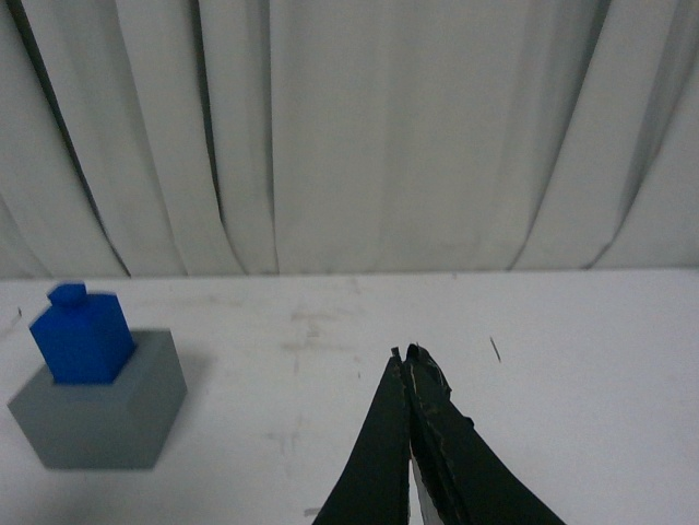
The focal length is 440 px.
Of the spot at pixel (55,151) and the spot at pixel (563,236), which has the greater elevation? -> the spot at pixel (55,151)
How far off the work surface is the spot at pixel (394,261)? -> 0.025 m
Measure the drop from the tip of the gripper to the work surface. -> 0.256 m
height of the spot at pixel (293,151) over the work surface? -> 0.188 m
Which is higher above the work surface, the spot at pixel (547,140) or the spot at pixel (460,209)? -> the spot at pixel (547,140)
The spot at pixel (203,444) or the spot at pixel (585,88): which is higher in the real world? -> the spot at pixel (585,88)
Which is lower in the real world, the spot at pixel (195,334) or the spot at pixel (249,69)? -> the spot at pixel (195,334)
